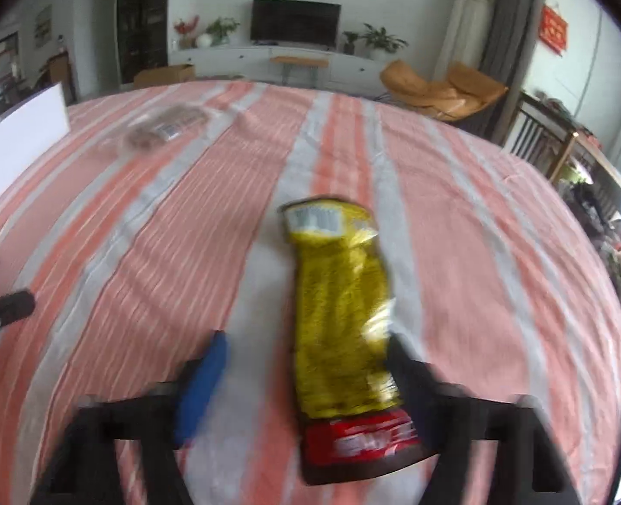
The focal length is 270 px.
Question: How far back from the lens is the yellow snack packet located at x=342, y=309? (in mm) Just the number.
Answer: 130

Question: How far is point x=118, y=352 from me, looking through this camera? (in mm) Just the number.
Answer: 112

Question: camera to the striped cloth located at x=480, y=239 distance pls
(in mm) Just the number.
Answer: 216

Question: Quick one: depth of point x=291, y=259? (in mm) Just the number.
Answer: 171

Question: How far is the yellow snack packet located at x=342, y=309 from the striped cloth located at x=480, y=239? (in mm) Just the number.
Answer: 174

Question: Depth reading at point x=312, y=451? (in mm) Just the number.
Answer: 93

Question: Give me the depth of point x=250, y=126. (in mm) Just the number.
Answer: 303

